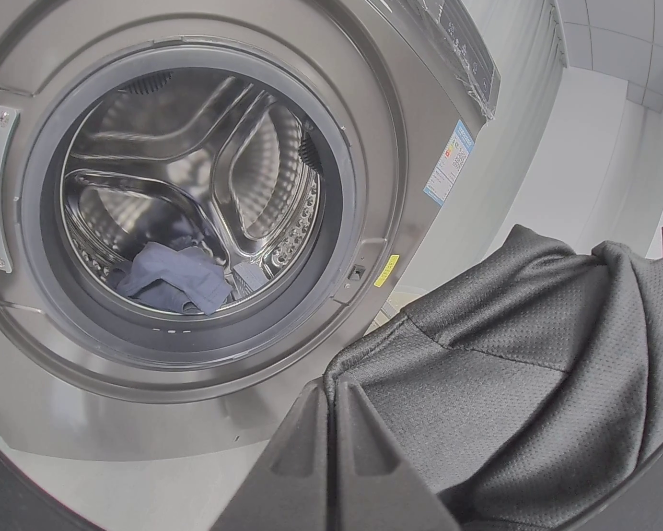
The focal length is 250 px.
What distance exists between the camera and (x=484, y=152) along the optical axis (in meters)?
1.347

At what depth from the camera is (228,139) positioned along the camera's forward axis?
1.303 ft

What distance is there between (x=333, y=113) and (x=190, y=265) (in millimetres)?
328

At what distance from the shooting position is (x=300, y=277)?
0.330 meters

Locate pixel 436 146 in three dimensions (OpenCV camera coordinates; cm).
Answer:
(13.1, -14.6, 27.5)

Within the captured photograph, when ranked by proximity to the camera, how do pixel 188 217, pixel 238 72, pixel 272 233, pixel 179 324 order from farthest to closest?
1. pixel 272 233
2. pixel 188 217
3. pixel 179 324
4. pixel 238 72

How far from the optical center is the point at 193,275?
0.363 m

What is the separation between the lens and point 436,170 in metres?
0.297

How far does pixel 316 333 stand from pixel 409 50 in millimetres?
365

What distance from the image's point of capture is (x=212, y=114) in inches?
14.15

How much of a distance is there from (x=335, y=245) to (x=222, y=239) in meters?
0.330

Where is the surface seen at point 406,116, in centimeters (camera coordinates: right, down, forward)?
(8.0, -15.6, 23.0)

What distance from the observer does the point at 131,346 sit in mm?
214

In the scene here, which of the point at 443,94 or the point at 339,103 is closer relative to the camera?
the point at 339,103

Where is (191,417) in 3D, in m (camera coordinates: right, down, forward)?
(-0.210, 0.234, 0.315)

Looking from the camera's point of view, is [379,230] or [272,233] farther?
[272,233]

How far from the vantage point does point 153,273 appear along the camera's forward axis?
0.300 metres

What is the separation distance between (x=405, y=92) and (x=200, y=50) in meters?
0.191

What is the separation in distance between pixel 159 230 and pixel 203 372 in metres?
0.344

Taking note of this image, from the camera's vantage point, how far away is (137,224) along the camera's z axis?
42.7 centimetres

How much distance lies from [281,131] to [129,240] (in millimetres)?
394

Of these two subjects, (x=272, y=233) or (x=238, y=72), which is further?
(x=272, y=233)

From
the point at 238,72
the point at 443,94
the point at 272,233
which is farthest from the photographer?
the point at 272,233
